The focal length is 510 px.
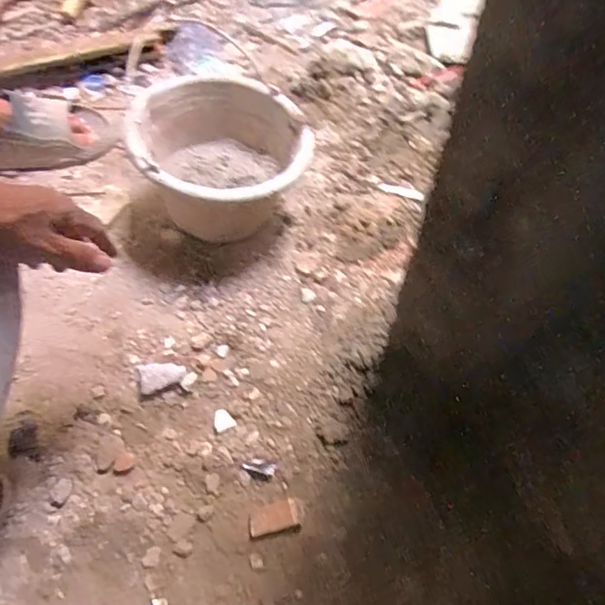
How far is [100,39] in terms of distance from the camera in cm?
107.4

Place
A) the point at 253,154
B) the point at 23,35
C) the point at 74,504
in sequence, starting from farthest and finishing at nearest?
1. the point at 23,35
2. the point at 253,154
3. the point at 74,504

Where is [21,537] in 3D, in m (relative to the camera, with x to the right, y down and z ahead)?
(-0.319, 0.267, 0.586)

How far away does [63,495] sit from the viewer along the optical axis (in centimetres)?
60.7

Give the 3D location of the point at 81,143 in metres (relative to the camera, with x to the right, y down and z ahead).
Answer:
(-0.386, -0.277, 0.891)

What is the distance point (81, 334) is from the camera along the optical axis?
2.329ft

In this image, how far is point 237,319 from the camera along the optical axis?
716mm

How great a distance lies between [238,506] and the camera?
0.592 m

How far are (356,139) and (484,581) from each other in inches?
28.26

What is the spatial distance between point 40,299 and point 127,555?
378mm

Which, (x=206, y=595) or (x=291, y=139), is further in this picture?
(x=291, y=139)

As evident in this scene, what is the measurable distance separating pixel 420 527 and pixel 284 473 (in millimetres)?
167

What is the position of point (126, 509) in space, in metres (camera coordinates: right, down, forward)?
(-0.203, 0.238, 0.590)

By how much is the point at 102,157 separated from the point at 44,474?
1.767 feet

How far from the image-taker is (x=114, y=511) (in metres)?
0.591

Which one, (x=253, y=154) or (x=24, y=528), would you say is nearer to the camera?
(x=24, y=528)

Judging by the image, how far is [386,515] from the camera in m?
0.581

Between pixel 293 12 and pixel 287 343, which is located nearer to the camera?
pixel 287 343

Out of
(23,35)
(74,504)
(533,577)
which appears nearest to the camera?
(533,577)

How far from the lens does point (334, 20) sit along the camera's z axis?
1111 mm

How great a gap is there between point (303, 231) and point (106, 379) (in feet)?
1.185

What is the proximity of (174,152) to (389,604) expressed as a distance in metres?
0.692

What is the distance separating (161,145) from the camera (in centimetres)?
80.9
